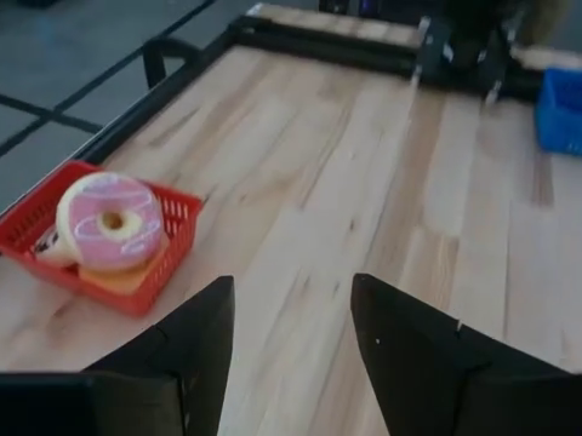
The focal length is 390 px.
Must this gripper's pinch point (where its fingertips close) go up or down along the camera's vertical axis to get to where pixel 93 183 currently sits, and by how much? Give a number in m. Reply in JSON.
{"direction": "up", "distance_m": 0.047}

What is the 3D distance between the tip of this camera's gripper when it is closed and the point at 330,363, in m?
0.221

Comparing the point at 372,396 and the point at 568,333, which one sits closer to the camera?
the point at 372,396

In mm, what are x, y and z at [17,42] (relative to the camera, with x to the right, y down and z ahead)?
(-1899, -1218, 2573)

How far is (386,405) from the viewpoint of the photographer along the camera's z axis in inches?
3.43

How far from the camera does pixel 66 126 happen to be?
193.5 cm

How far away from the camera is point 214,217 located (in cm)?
40.8

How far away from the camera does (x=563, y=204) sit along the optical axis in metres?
0.443

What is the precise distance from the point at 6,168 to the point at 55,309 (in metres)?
1.770

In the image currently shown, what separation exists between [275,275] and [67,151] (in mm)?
1805

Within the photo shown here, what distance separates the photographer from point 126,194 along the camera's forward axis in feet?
1.020

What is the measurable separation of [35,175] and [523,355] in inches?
78.83

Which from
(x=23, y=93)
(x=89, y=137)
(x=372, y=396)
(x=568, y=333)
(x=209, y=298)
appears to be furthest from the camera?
(x=23, y=93)

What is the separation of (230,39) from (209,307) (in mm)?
687

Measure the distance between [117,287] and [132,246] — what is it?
0.037 metres

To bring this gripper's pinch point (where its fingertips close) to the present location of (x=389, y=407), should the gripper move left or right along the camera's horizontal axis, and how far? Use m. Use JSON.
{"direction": "right", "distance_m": 0.019}

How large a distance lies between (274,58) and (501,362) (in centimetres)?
66.1

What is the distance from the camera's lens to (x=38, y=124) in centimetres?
193.1

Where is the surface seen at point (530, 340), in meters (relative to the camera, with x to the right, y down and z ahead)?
(0.194, 0.100, 0.331)

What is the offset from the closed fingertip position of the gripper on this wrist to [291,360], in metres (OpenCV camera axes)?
(-0.002, 0.092, 0.199)

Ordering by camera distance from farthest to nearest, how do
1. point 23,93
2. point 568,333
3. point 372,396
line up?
1. point 23,93
2. point 568,333
3. point 372,396

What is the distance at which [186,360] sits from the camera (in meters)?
0.060

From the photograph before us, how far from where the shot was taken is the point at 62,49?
252.5 cm

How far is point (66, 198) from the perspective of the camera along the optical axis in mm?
283

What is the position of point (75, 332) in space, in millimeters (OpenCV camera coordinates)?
(-180, 96, 312)

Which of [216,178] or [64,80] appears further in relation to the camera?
[64,80]
